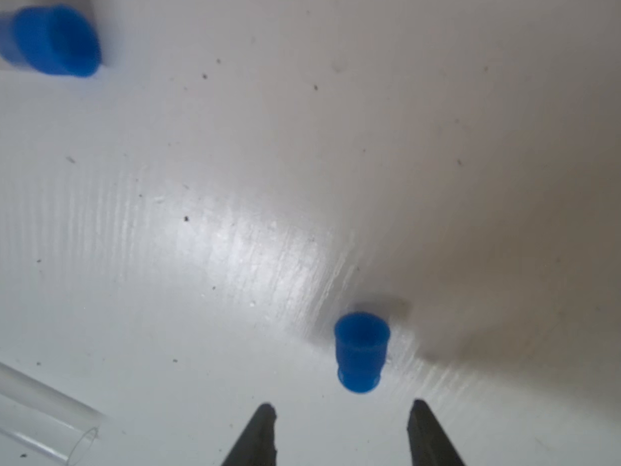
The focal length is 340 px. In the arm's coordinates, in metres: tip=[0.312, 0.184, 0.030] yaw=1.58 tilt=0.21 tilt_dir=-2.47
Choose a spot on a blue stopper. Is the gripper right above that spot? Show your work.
Blue stopper: at (361, 331)
Going straight down, the gripper lands at: (342, 387)
Gap right in the picture ≈ 0.005 m
Gap up in the picture ≈ 0.017 m
Picture right, in the arm's axes = (cos(yaw), sin(yaw)) = (cos(1.58), sin(1.58)) = (-0.009, 1.000)
Picture up, in the arm's axes = (-sin(yaw), cos(yaw)) = (-1.000, -0.009)
Move = gap right · picture right + gap up · picture up = 0.005 · (-0.009, 1.000) + 0.017 · (-1.000, -0.009) = (-0.017, 0.005) m
New position = tip + move = (0.312, 0.184) + (-0.017, 0.005) = (0.295, 0.189) m
Length of the move = √((-0.017)² + 0.005²) = 0.018 m
Lined up (within 0.02 m)? 0.018 < 0.02, so yes
